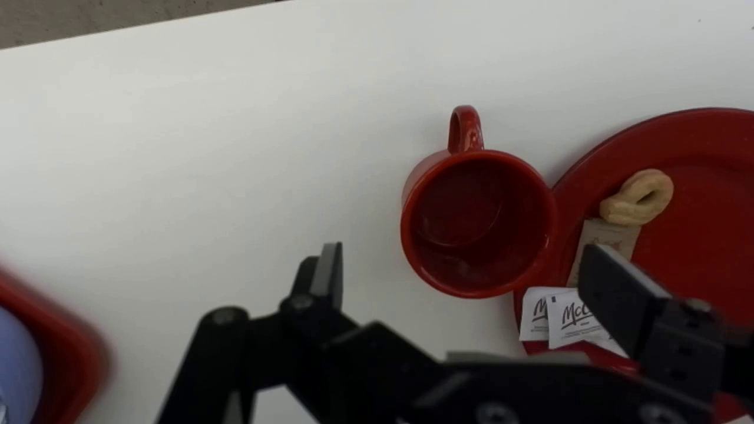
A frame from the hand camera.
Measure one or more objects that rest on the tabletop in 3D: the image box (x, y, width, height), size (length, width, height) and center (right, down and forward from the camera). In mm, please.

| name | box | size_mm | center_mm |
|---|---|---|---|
| red mug | [400, 105, 156, 193] | [94, 87, 91] | [57, -4, 286] |

